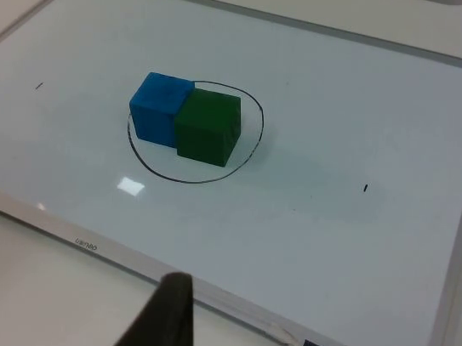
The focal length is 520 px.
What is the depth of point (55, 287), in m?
0.42
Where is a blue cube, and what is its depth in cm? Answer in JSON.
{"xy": [157, 101], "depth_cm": 48.3}
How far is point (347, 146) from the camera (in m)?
0.51
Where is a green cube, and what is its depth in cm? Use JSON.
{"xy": [208, 120], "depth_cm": 46.6}
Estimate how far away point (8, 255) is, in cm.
44.6
